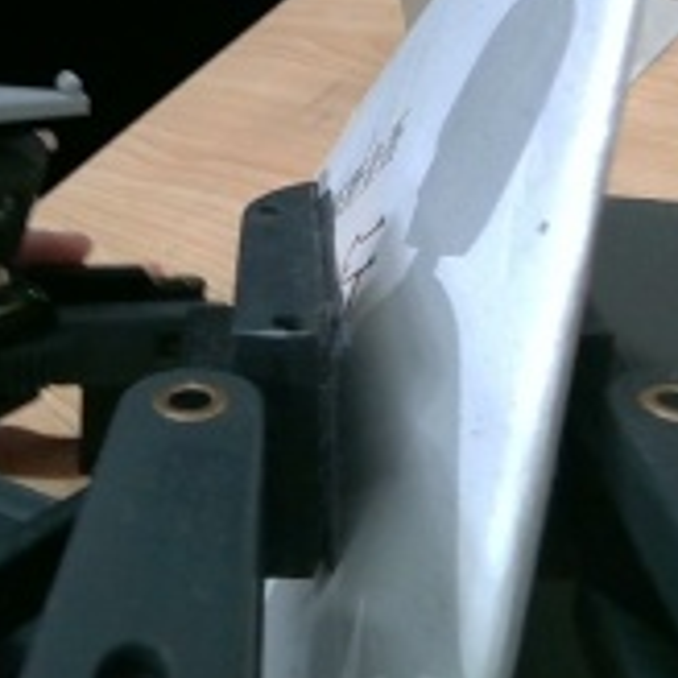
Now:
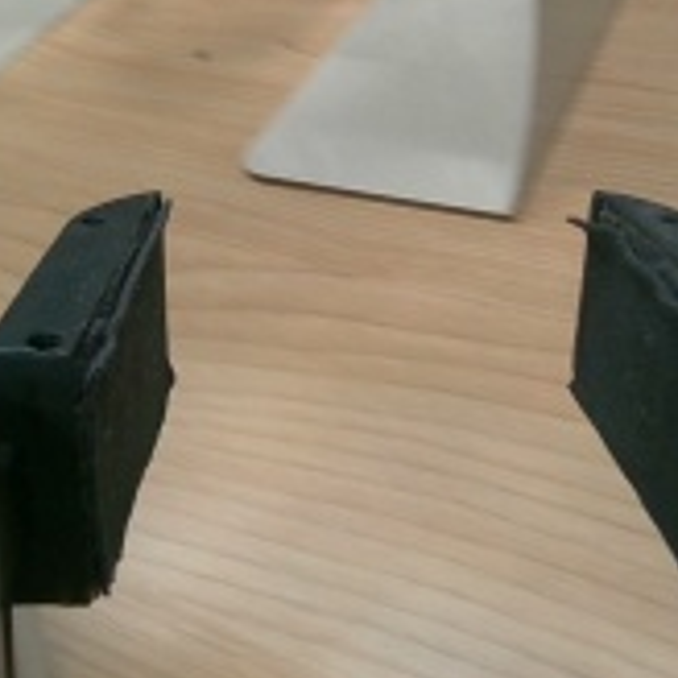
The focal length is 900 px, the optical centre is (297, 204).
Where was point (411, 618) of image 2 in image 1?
out of view
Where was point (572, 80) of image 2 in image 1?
out of view
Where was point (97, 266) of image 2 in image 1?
on the gripper
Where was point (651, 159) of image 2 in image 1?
out of view
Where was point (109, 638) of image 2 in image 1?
out of view
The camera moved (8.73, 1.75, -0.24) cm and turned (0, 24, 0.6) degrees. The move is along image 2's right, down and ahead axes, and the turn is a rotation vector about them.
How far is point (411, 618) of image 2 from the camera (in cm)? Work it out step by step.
Same point in image 1: out of view, so can't triangulate
Estimated depth ≈ 15.6 cm
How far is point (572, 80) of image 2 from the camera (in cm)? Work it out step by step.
Same point in image 1: out of view, so can't triangulate
Estimated depth ≈ 24.5 cm
